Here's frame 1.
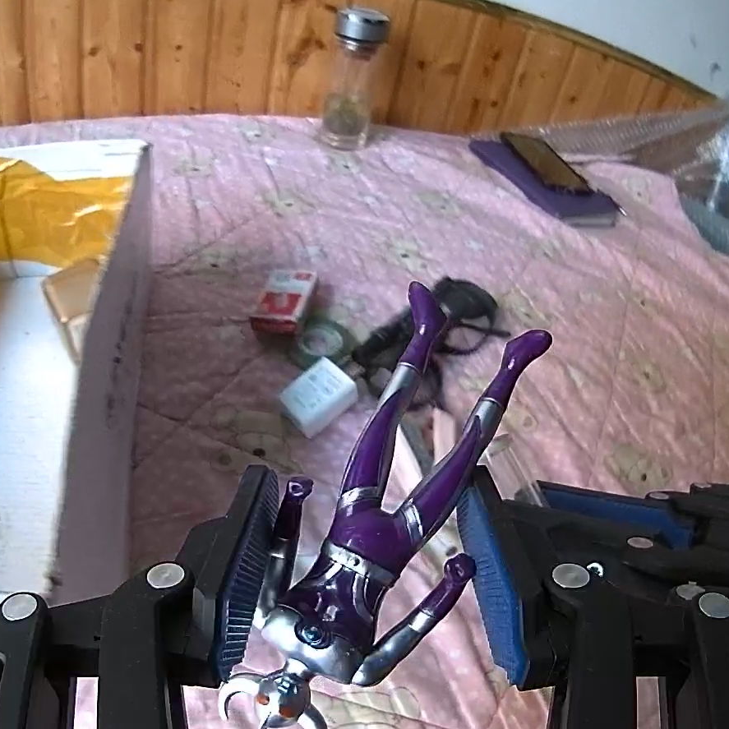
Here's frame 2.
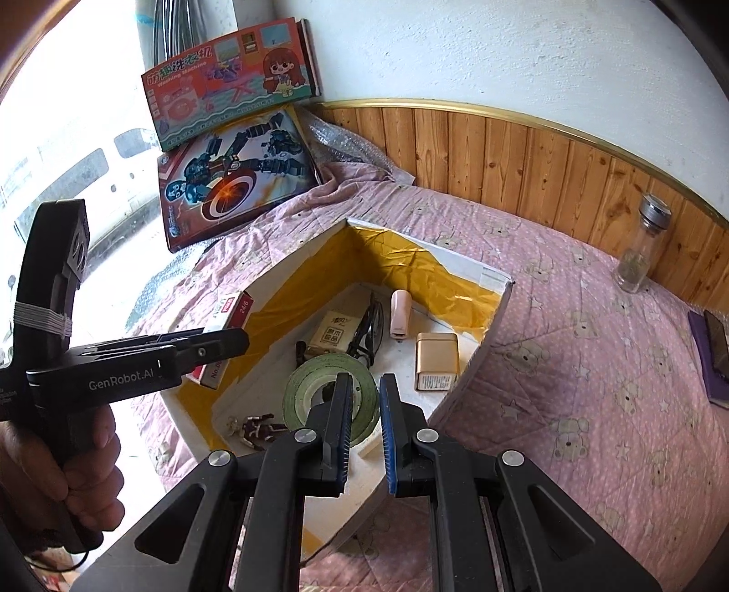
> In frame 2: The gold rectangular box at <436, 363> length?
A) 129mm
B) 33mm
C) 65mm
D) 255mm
C
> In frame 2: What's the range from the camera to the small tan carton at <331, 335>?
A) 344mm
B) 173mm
A
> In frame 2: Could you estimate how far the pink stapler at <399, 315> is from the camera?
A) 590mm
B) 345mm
B
